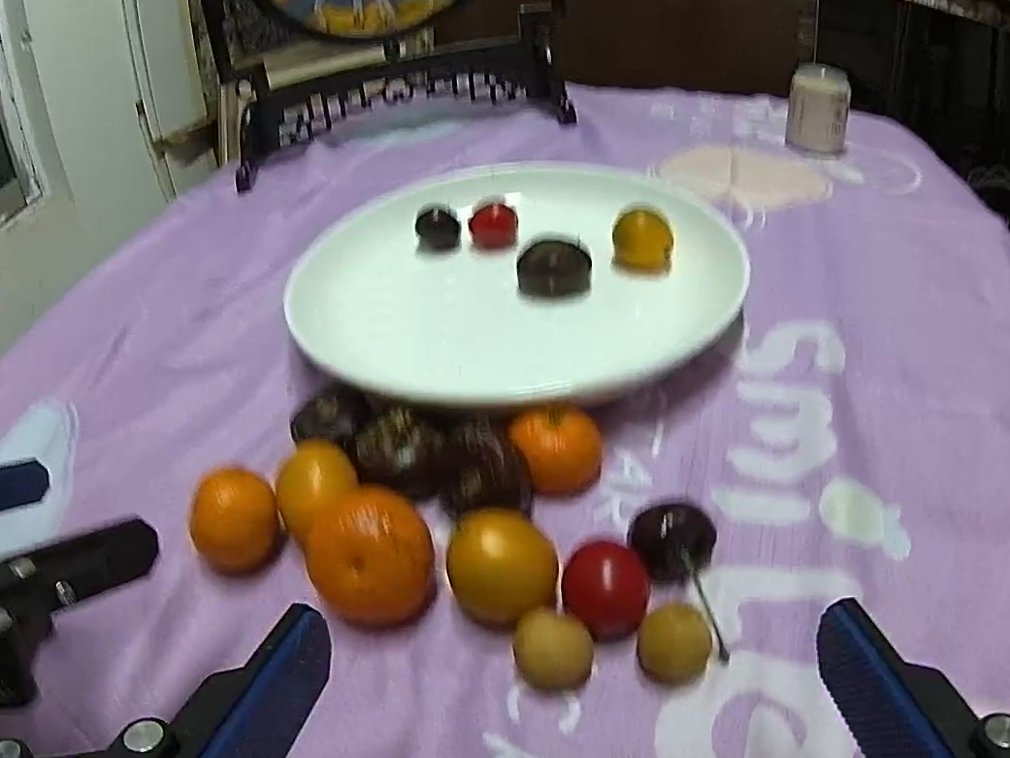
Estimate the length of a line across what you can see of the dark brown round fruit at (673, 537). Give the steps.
Physical span ≈ 2.8 cm
Endpoints: (652, 506), (696, 572)
Span in pixels = √((696 − 652)² + (572 − 506)²) = 79 px
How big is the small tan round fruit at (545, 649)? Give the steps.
Physical span ≈ 2.4 cm
Endpoints: (513, 649), (593, 649)
Span in pixels = 593 − 513 = 80 px
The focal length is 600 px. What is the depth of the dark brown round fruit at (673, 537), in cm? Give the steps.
Distance = focal length × physical span / span in pixels = 600 × 2.8 / 79 = 21.3 cm
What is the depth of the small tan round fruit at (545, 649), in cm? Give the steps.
Distance = focal length × physical span / span in pixels = 600 × 2.4 / 80 = 18.0 cm
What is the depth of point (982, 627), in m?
0.178
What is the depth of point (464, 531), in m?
0.188
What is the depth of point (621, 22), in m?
1.067
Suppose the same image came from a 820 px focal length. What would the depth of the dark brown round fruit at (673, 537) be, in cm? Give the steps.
Distance = focal length × physical span / span in pixels = 820 × 2.8 / 79 = 29.1 cm
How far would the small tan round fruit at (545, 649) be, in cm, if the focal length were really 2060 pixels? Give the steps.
Distance = focal length × physical span / span in pixels = 2060 × 2.4 / 80 = 61.8 cm
